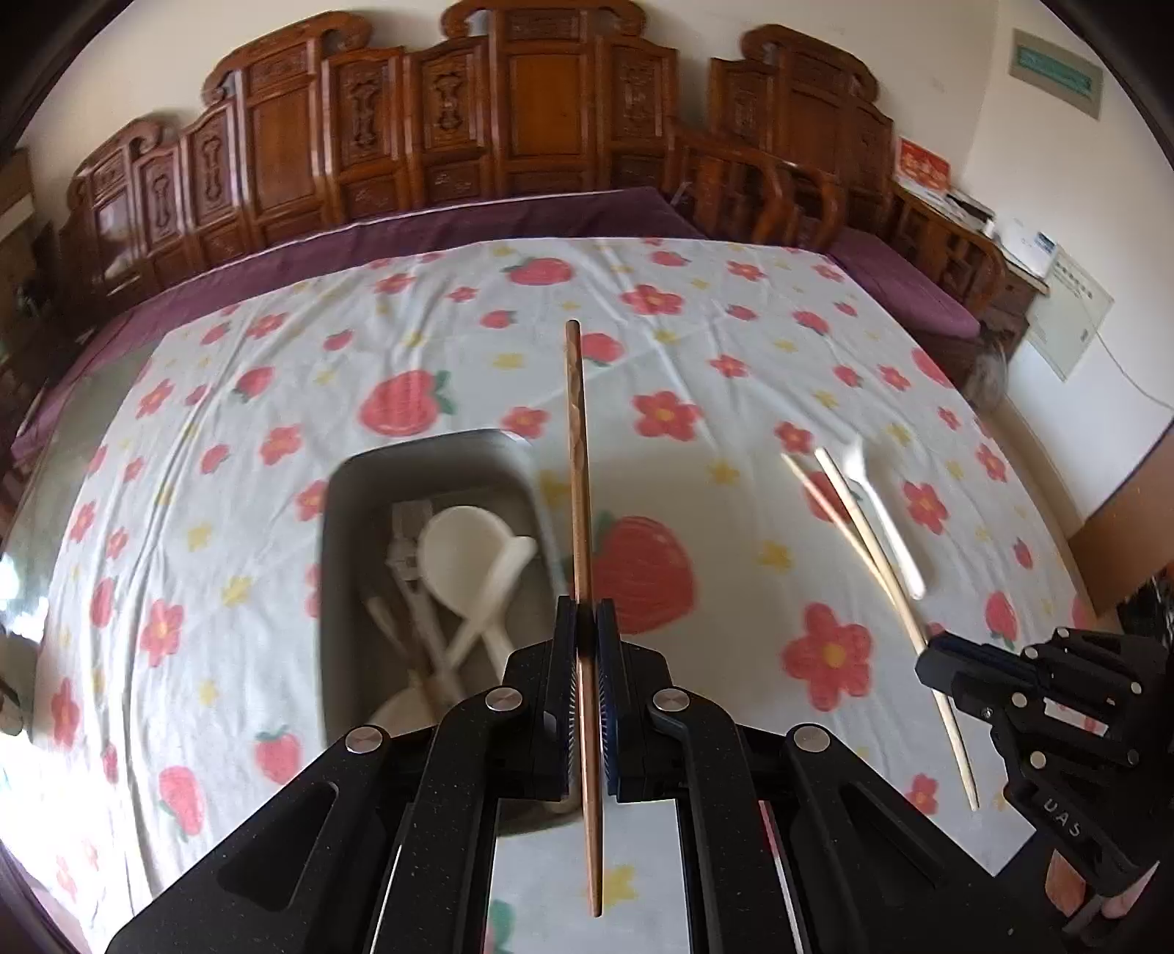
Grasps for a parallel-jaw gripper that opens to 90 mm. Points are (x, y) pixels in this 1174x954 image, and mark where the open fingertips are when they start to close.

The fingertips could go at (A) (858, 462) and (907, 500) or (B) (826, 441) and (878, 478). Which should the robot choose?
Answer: B

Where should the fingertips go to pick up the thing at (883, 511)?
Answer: [[858, 523], [897, 506]]

